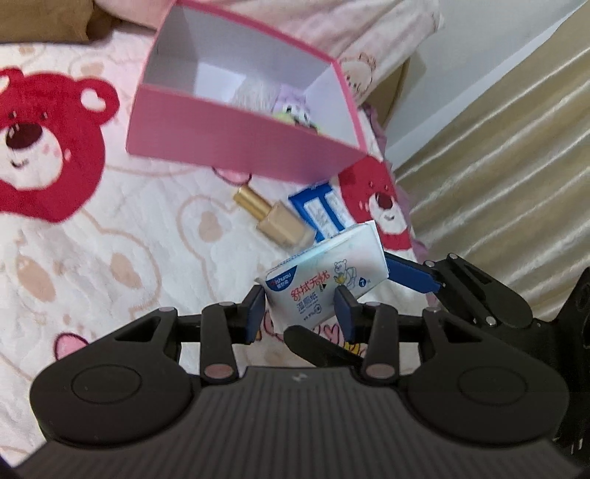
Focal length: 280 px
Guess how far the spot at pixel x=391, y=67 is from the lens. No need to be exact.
0.46 metres
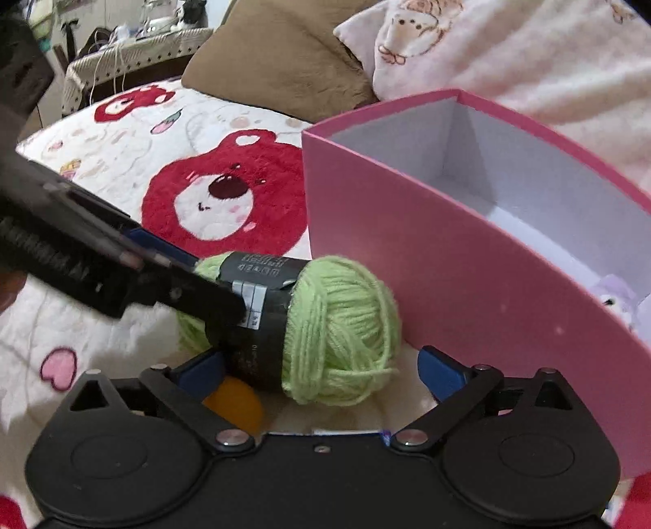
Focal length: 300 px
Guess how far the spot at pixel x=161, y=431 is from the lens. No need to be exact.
0.05 metres
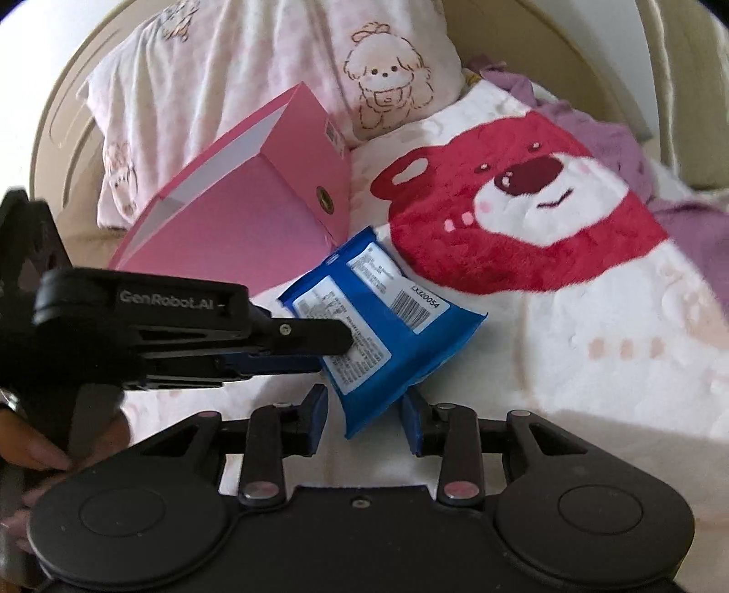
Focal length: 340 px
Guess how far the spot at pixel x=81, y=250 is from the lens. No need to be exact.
0.51 metres
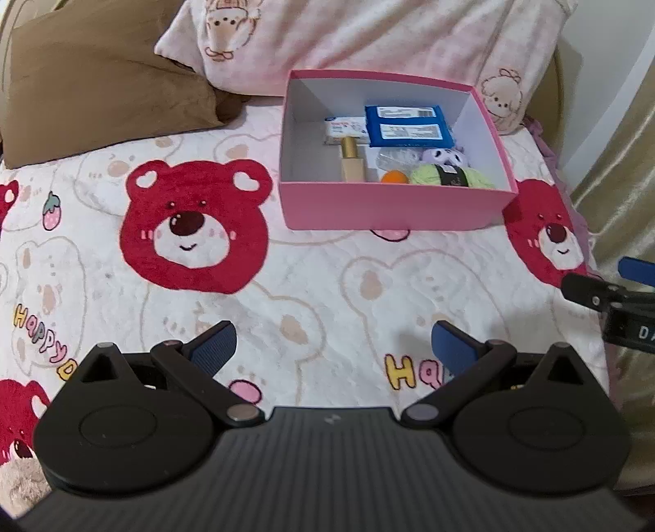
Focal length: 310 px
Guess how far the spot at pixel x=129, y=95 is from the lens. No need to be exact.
0.36 metres
